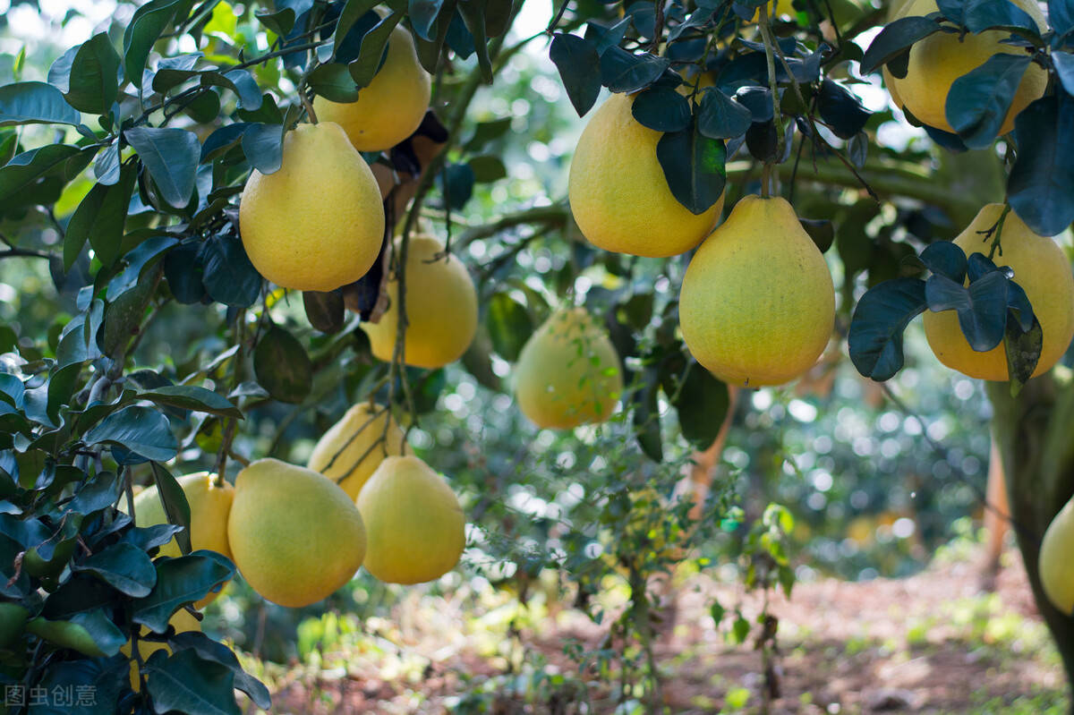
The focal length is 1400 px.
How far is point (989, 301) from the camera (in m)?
1.180
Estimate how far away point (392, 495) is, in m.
1.613
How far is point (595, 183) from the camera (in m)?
1.306
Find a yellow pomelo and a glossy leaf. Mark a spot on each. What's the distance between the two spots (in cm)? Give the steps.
Yellow pomelo: pixel (758, 297), depth ≈ 124.8 cm
Glossy leaf: pixel (884, 326), depth ≈ 123.1 cm
Gap across the image ≈ 11.1 cm
Depth gap = 124.8 - 123.1 = 1.7 cm
Total distance = √(gap across the image² + depth gap²) = √(11.1² + 1.7²) = 11.2 cm
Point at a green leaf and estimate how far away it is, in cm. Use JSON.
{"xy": [100, 220], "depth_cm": 136.9}
